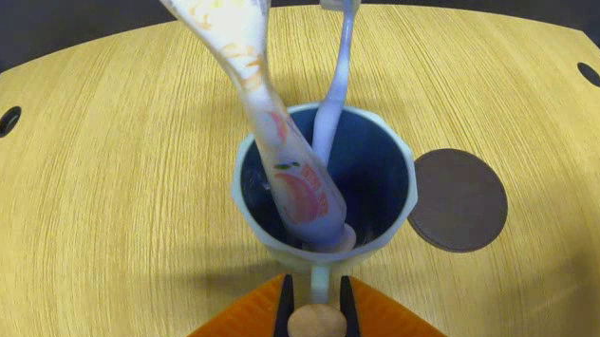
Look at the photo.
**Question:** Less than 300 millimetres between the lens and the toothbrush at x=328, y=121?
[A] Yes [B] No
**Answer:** [A]

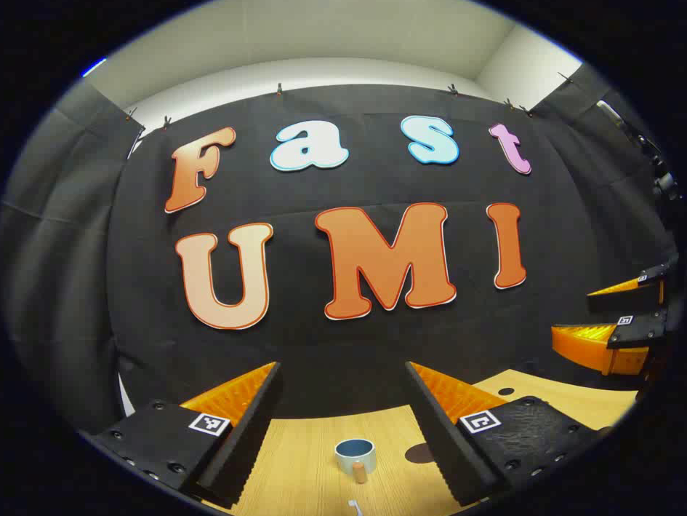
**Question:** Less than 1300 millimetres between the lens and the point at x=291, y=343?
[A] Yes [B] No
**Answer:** [A]

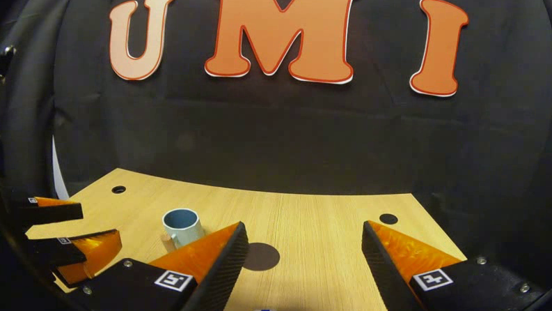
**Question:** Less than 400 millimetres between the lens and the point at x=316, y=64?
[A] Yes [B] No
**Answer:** [B]

